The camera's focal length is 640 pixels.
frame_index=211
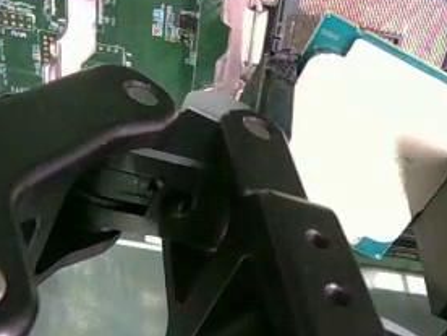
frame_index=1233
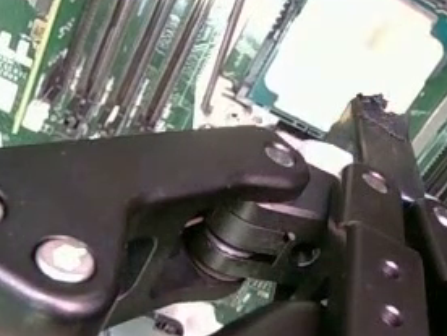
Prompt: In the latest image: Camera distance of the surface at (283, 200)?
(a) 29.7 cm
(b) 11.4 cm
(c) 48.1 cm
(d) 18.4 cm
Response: (b) 11.4 cm

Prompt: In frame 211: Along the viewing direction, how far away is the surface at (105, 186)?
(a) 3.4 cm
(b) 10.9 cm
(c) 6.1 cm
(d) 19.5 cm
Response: (b) 10.9 cm

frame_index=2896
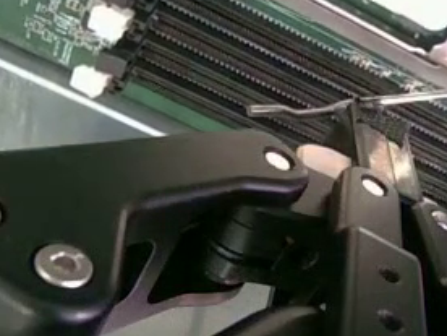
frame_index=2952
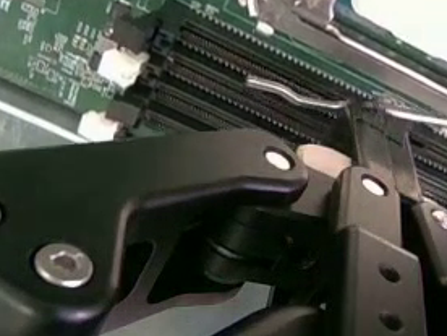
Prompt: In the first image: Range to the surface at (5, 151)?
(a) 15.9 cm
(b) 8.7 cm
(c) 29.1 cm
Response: (b) 8.7 cm

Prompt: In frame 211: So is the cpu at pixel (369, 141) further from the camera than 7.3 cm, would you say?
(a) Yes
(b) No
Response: (a) Yes

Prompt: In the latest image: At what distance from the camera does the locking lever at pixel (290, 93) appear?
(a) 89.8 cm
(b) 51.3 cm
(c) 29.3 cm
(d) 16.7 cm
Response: (d) 16.7 cm

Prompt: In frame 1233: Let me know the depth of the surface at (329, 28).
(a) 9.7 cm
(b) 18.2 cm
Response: (b) 18.2 cm

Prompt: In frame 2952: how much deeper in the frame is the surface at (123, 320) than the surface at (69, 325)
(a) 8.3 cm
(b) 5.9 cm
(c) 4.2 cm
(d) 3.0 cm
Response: (d) 3.0 cm

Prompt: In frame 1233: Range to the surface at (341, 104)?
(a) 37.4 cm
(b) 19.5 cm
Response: (b) 19.5 cm

